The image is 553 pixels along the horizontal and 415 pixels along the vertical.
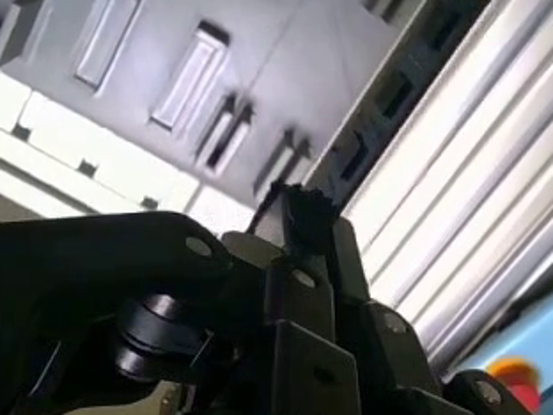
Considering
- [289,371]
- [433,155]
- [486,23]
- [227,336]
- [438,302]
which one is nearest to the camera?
[289,371]

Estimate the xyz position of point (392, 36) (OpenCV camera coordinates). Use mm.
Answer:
(58, -85, 359)

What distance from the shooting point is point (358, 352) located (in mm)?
116

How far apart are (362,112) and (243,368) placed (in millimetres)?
86

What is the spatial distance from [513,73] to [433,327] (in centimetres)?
16.1

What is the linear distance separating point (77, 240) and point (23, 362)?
26 mm

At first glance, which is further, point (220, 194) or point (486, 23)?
point (220, 194)

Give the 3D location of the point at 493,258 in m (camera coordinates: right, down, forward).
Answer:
(0.131, 0.031, 0.419)

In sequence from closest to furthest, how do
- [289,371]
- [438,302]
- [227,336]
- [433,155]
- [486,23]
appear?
[289,371]
[227,336]
[486,23]
[433,155]
[438,302]

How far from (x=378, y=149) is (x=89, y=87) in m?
0.247

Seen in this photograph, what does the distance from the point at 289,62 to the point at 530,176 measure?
0.152 m

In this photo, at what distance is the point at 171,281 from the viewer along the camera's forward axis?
0.331ft

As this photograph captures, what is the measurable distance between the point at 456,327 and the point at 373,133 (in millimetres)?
308

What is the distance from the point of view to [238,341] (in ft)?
0.358

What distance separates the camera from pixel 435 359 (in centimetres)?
44.8

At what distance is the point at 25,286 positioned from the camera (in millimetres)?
84

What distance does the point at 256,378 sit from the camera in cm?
9.2

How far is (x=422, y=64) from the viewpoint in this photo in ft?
0.511

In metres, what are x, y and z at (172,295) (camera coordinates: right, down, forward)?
(-0.015, 0.013, 0.102)

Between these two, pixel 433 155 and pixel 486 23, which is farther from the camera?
pixel 433 155

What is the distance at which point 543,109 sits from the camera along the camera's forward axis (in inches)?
15.07

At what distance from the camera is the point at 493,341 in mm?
402

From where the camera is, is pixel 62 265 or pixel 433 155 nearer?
pixel 62 265
